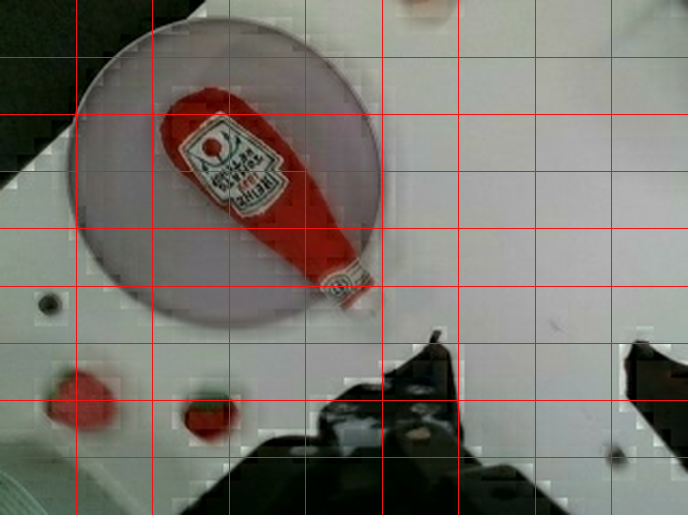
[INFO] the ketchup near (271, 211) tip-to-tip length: 19.8 cm
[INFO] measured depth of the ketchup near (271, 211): 49.0 cm
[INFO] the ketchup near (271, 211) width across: 6.1 cm
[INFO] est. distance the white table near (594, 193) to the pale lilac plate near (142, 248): 36.2 cm
